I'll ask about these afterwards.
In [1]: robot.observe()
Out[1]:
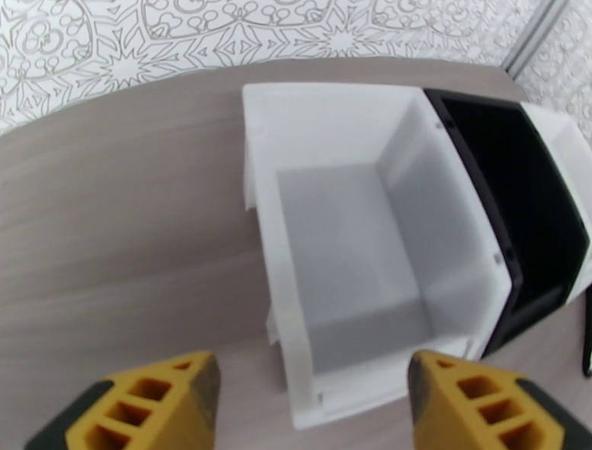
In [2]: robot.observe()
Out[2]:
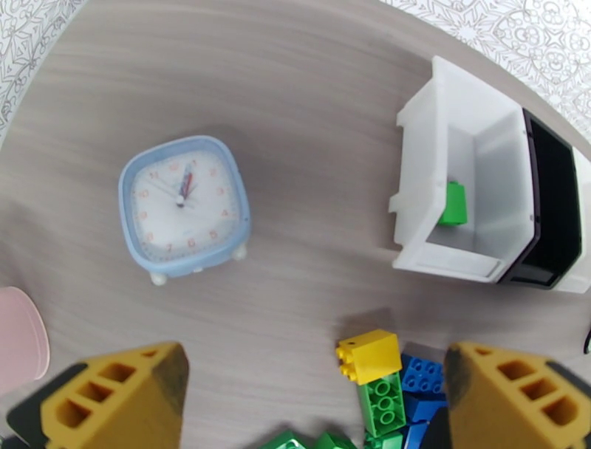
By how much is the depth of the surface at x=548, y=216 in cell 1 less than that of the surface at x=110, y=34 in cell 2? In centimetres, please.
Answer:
4.0 cm
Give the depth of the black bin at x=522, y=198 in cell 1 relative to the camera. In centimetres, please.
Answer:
approx. 22.7 cm
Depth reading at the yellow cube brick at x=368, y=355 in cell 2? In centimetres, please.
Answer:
approx. 21.2 cm
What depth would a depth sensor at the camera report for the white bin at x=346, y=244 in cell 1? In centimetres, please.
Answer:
approx. 21.6 cm
